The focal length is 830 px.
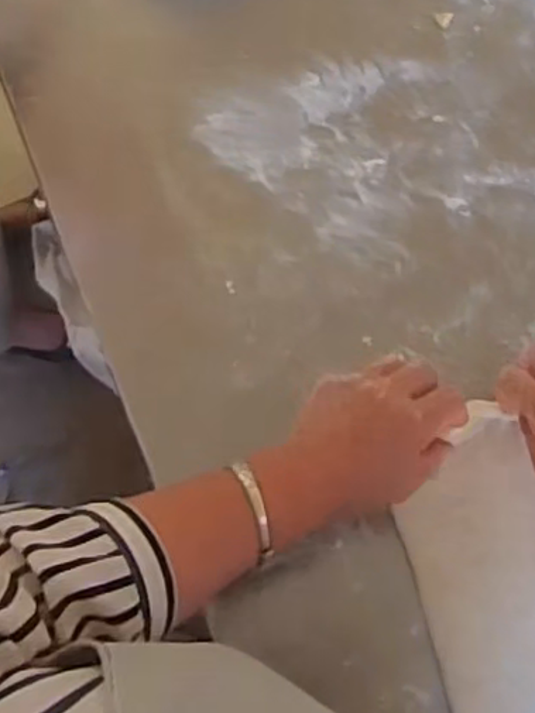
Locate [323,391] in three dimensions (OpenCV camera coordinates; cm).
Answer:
(3.8, 2.2, 56.9)

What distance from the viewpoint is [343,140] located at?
2.374 feet

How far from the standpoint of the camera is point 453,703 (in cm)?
57.4

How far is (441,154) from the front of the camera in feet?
2.360

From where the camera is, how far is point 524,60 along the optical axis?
749mm

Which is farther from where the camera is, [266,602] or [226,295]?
[226,295]

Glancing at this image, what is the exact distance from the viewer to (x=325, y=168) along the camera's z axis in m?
0.713

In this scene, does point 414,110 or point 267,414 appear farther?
point 414,110

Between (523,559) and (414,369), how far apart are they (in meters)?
0.152

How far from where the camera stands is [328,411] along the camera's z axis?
554mm

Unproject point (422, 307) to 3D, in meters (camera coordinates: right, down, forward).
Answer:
(0.125, -0.040, 0.666)

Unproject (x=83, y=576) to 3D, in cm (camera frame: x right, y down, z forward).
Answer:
(-9.3, 11.0, 44.8)

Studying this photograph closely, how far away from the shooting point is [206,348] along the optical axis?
654 mm

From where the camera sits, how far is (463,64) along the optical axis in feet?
2.443

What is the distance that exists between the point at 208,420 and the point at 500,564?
22.9cm

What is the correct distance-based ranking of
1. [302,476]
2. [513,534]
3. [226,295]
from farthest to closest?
[226,295] → [513,534] → [302,476]

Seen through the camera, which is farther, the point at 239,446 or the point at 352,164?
the point at 352,164

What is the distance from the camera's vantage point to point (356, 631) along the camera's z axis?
589mm

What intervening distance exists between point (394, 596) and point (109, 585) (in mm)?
223

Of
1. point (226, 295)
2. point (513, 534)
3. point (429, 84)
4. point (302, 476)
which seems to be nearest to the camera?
point (302, 476)

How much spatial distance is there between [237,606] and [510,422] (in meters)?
0.231

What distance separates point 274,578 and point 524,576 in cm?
17.2
